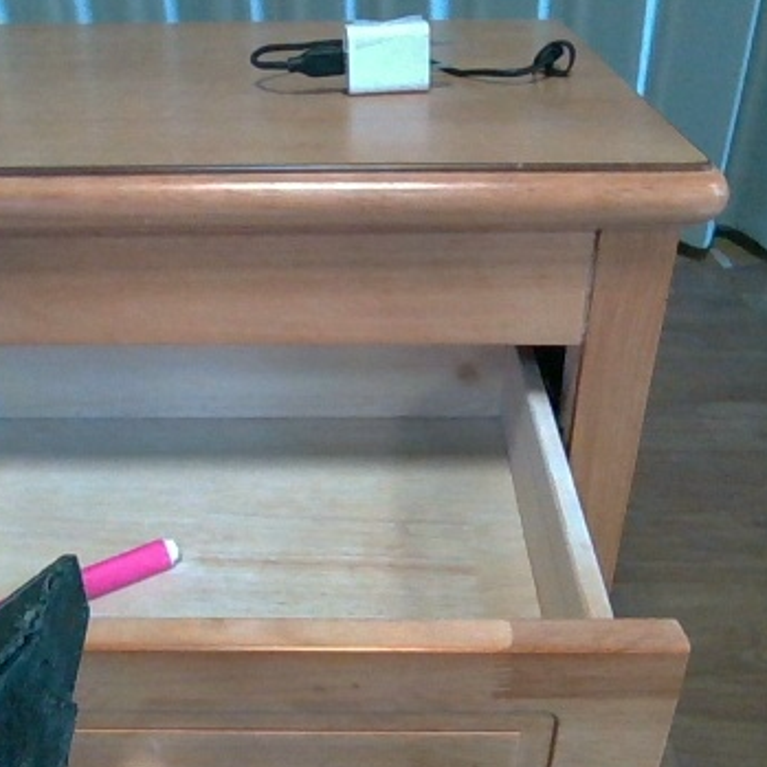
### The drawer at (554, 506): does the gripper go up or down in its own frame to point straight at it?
Down.

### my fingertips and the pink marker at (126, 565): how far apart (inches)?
Approx. 14.3 inches.

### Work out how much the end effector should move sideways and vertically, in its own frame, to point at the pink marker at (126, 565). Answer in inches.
4.9 inches left and 8.9 inches down.

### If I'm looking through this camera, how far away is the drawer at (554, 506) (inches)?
Approx. 14.9 inches.

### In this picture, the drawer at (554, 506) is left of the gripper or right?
Right.

